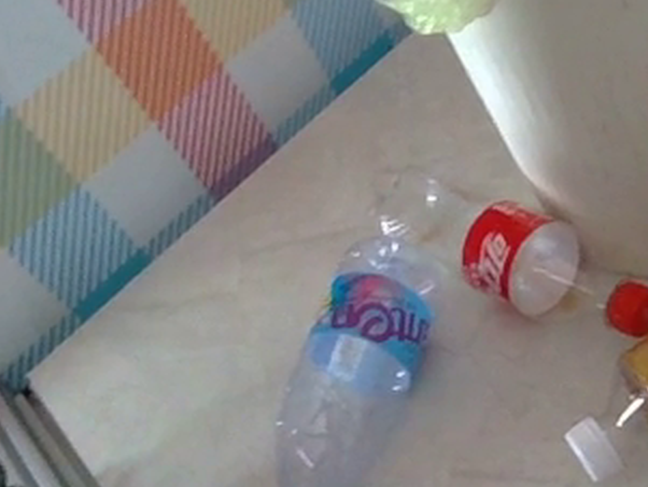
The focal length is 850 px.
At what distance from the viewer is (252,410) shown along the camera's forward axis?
60.5 cm

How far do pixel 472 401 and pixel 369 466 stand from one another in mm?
75

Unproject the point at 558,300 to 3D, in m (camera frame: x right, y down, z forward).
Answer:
(0.150, 0.036, 0.526)

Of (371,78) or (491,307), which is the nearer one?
(491,307)

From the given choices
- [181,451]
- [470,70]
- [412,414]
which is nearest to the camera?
[470,70]

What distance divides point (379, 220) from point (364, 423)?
0.214 meters

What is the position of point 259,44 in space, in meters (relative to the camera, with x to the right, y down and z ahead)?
(-0.060, -0.194, 0.866)

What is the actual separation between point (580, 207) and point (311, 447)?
214 mm

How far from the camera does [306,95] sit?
2.994 feet

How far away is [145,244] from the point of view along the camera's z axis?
86.7cm

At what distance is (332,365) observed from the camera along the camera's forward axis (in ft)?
1.651

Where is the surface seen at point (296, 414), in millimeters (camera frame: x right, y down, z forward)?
(-16, 102, 506)

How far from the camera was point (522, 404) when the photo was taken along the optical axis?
1.611 feet

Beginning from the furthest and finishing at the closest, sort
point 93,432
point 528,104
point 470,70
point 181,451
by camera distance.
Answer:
point 93,432 > point 181,451 > point 470,70 > point 528,104

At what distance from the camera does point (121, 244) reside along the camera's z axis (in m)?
0.854

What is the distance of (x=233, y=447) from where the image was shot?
58.8 centimetres

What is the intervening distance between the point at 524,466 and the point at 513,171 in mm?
263

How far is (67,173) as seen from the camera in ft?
2.643

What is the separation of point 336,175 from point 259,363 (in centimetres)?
20.2

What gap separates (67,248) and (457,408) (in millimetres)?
455

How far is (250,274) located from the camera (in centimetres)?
72.2
